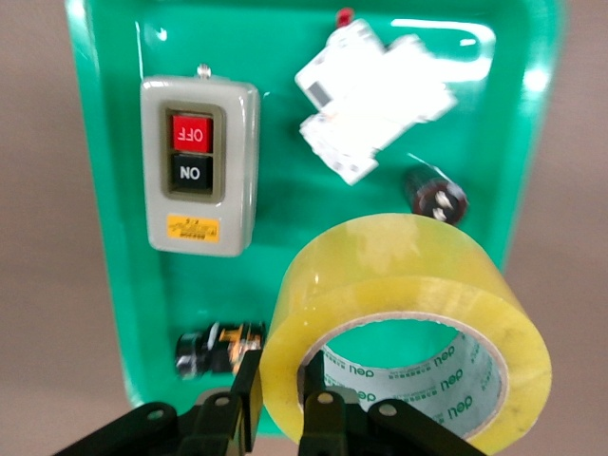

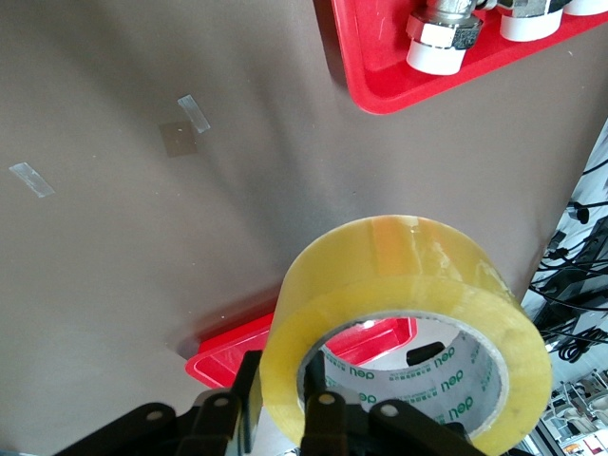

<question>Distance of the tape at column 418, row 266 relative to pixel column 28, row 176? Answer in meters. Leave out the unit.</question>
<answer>0.304</answer>
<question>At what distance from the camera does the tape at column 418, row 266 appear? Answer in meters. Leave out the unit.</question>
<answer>0.121</answer>
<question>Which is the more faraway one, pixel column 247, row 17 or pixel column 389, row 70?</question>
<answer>pixel column 389, row 70</answer>
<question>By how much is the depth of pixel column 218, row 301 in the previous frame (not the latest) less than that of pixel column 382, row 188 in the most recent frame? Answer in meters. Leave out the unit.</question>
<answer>0.126</answer>
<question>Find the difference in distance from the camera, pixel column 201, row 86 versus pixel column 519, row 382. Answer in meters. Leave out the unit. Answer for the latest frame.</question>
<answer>0.140</answer>
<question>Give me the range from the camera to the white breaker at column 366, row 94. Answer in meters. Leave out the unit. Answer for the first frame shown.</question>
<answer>0.198</answer>
